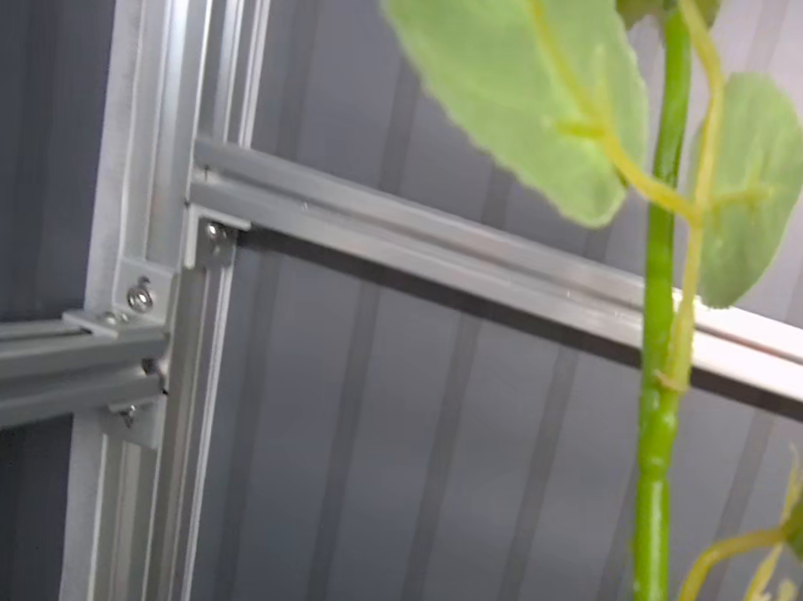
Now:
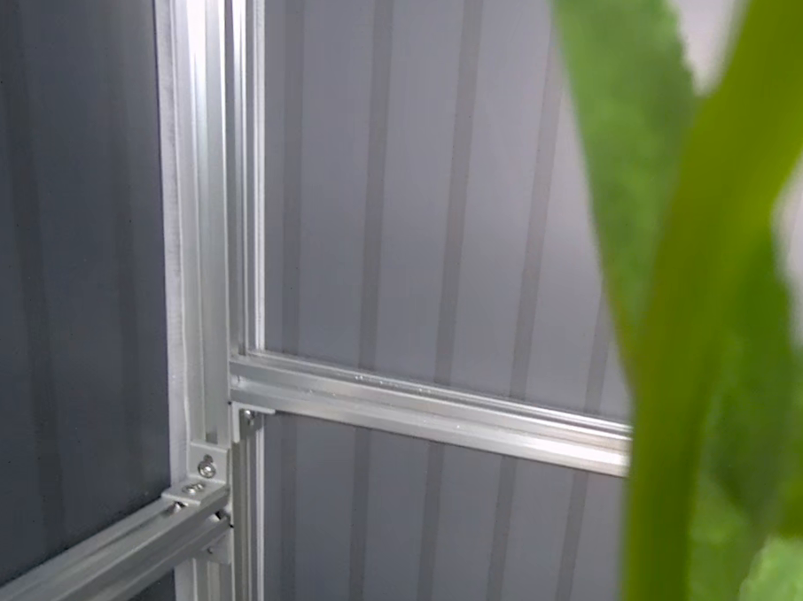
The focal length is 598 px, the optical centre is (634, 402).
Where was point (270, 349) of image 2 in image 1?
[258, 149]
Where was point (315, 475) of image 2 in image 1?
[297, 340]
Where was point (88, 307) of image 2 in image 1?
out of view
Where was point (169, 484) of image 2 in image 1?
[79, 307]
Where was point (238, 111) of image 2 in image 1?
out of view
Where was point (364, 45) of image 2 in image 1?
out of view
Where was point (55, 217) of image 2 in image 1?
out of view
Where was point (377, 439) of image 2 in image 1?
[390, 295]
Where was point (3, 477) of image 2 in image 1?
out of view
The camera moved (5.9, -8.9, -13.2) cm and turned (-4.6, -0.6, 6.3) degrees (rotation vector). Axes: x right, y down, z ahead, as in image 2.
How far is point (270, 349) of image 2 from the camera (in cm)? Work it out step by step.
In image 1: (258, 149)
Lens distortion: small, but non-square pixels can throw off triangulation
Depth by eye ~ 42.4 cm
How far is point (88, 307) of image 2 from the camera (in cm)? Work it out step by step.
In image 1: out of view, so can't triangulate
Depth by eye ~ 33.6 cm
